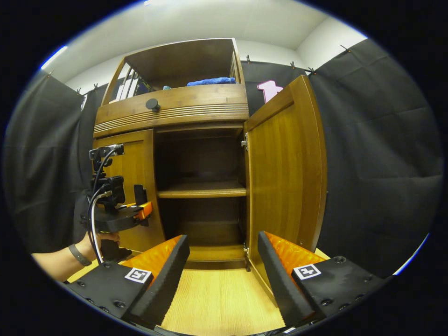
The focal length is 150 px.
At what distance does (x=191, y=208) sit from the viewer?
843mm

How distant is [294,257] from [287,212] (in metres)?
0.129

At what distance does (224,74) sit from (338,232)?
1.644 meters

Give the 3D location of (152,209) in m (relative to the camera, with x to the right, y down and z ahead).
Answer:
(-0.230, 0.150, 0.426)

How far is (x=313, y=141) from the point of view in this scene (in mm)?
145

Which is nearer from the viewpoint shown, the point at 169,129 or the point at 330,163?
the point at 169,129

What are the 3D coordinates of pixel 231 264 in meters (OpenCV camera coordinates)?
(0.033, 0.472, 0.523)

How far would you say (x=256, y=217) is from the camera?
36.7 centimetres

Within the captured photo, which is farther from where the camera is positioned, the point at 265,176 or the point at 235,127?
the point at 235,127

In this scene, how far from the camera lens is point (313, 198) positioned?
0.145 meters

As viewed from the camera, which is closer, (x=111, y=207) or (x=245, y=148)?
(x=111, y=207)

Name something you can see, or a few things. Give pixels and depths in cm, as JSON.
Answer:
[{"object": "blue cloth", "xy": [211, 81], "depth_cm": 47.7}, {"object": "round black knob", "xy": [152, 104], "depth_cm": 38.7}]

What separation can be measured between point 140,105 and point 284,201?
536mm

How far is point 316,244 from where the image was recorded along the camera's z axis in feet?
0.435

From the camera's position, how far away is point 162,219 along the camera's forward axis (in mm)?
447

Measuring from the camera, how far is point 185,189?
20.72 inches

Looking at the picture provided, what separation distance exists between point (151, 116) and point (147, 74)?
72.0 centimetres

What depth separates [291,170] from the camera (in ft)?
0.657
